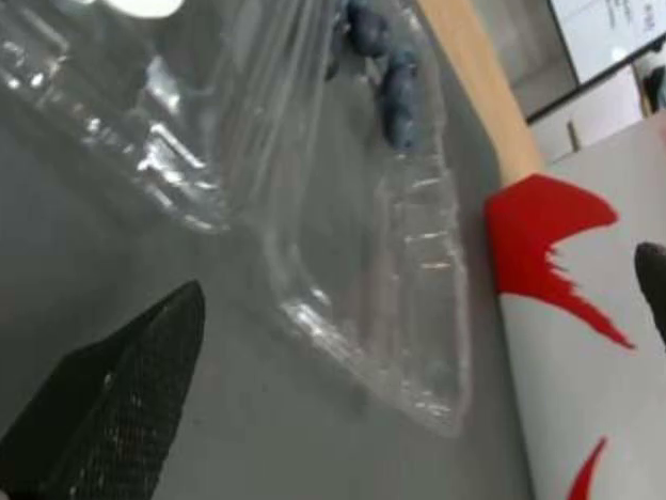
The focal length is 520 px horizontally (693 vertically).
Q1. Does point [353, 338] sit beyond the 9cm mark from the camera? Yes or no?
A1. yes

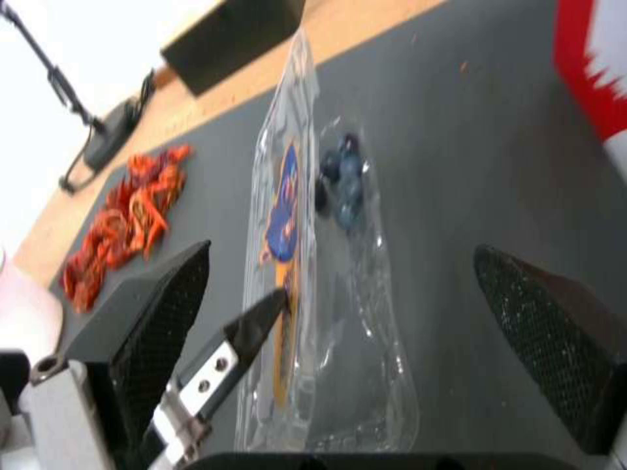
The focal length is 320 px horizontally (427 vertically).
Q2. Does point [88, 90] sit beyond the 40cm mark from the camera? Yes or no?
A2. yes

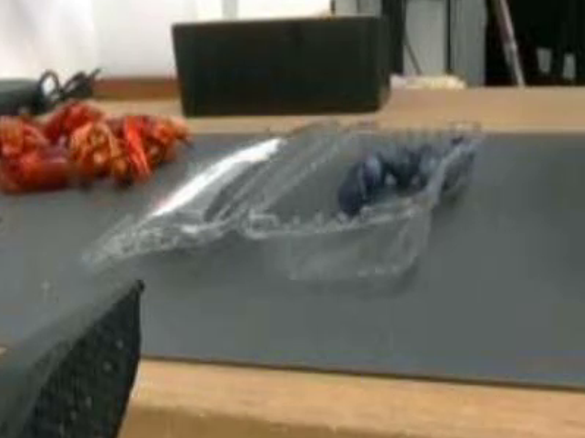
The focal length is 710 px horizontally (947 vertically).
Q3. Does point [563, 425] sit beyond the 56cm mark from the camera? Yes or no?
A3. no

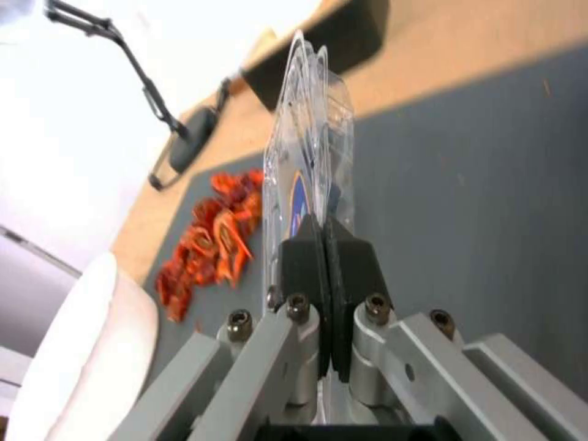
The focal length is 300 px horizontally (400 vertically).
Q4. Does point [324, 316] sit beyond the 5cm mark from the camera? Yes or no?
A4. yes

